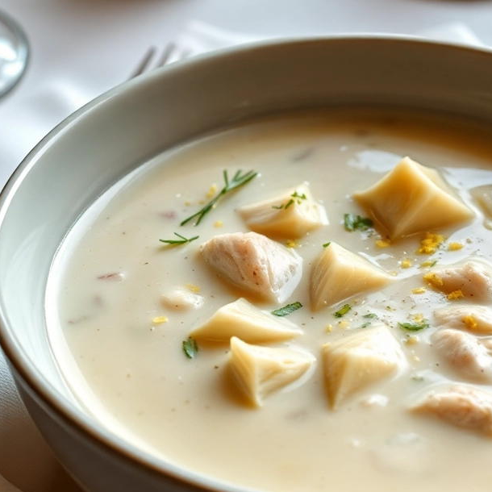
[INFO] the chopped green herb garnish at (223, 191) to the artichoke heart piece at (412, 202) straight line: 6.2 centimeters
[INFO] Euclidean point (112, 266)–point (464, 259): 11.0 centimeters
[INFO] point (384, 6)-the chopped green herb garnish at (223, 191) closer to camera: the chopped green herb garnish at (223, 191)
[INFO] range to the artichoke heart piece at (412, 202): 54.2 centimeters
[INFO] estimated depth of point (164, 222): 55.4 centimeters
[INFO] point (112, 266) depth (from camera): 54.0 centimeters
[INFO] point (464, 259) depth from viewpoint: 53.5 centimeters
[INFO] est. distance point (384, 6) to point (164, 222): 19.2 centimeters
